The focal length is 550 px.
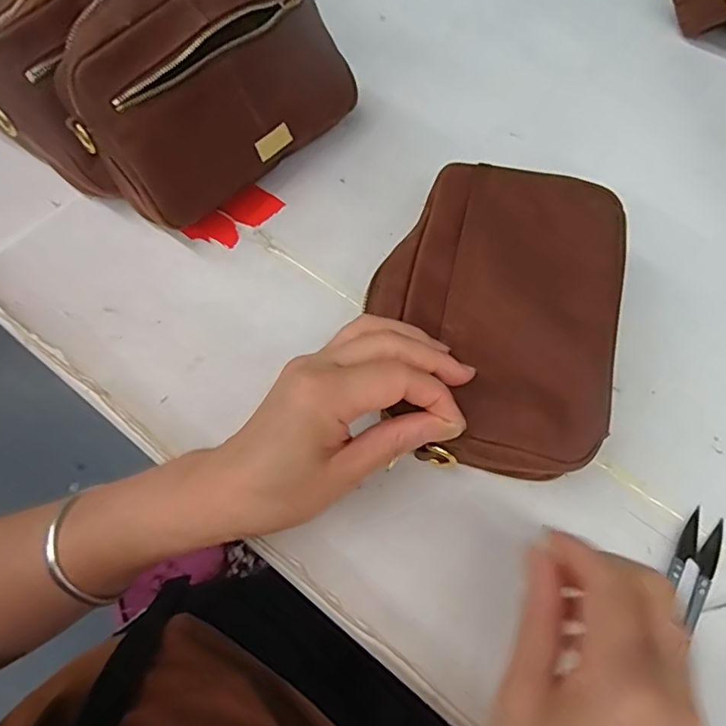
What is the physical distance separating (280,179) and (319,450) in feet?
0.89

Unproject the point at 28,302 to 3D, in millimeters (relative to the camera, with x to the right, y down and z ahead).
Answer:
(-229, -43, 394)

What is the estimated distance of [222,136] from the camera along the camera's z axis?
0.37m

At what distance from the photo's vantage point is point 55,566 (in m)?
0.28

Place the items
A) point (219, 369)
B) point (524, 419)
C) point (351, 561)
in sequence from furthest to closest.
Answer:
point (219, 369) → point (351, 561) → point (524, 419)

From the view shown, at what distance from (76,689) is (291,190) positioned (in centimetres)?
37.7

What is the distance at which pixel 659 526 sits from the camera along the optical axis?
0.999 feet

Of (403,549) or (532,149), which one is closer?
(403,549)

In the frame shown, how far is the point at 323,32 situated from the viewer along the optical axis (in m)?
0.39

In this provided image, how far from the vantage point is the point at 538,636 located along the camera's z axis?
8.63 inches

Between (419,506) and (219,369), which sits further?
(219,369)

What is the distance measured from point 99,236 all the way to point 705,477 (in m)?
0.45

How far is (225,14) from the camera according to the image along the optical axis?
346 millimetres

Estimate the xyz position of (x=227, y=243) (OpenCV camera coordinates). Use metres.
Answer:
(-0.100, -0.090, 0.417)

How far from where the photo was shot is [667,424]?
33.1cm

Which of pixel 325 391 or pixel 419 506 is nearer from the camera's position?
pixel 325 391

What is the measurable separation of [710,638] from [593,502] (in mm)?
85

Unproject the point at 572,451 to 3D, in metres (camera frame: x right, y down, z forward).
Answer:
(0.107, 0.045, 0.275)

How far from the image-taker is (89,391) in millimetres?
366

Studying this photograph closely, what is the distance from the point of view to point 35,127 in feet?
1.27

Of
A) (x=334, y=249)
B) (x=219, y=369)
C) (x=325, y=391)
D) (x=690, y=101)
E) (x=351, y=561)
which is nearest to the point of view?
(x=325, y=391)

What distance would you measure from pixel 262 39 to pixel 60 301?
22.5 centimetres

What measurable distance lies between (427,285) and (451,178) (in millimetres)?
82
